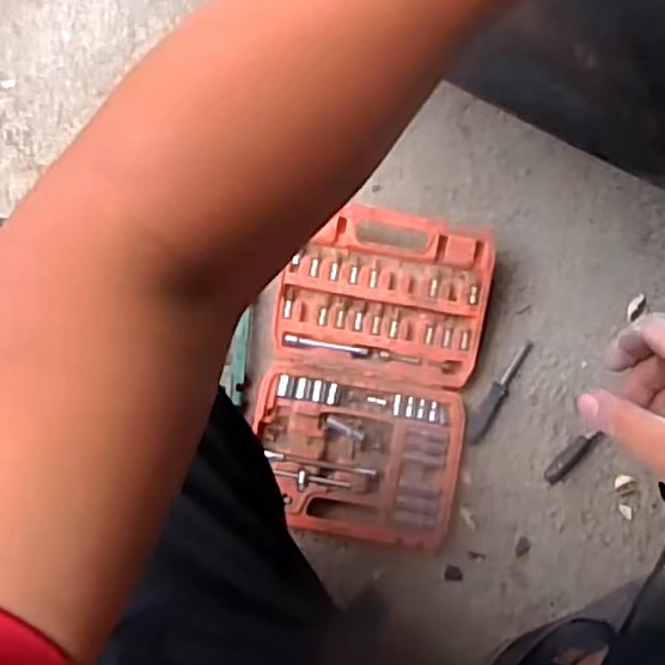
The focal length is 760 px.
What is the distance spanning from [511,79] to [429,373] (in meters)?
0.43

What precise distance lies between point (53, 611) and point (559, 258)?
2.803 feet

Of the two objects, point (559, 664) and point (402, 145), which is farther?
point (402, 145)

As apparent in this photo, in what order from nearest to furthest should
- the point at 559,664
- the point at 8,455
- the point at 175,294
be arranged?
1. the point at 8,455
2. the point at 175,294
3. the point at 559,664

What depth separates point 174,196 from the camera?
0.870ft

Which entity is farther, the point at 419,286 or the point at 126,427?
the point at 419,286

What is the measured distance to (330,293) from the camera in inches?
36.62

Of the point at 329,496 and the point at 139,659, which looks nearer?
the point at 139,659

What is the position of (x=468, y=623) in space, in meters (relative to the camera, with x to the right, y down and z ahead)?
(0.165, 0.353, 0.894)

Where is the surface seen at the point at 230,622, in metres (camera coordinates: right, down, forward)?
(-0.067, 0.192, 0.499)

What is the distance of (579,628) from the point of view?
2.635ft

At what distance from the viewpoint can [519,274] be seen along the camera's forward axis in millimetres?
969

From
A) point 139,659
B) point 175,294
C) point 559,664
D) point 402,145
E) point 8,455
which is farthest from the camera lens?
point 402,145

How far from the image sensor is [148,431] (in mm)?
252

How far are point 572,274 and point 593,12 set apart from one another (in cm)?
52.0

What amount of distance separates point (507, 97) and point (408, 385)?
1.389 ft

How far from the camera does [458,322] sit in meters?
0.92

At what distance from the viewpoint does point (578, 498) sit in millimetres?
912

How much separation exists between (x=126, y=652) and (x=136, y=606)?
0.03 metres

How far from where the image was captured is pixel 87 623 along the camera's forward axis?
0.748 feet

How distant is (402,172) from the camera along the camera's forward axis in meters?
0.99

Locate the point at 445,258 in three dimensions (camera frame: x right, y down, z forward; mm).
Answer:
(137, -87, 916)

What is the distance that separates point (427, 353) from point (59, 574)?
0.73 m
